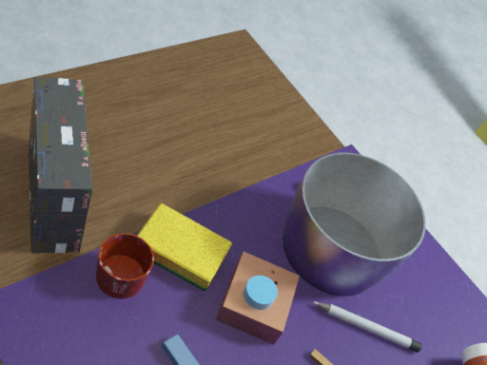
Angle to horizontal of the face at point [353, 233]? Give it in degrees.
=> 0
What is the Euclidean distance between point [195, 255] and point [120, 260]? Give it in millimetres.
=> 86
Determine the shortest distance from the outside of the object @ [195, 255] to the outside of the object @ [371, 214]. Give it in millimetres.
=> 72
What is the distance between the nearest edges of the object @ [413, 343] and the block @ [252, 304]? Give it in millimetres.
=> 30
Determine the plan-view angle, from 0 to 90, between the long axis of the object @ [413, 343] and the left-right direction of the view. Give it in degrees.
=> 17
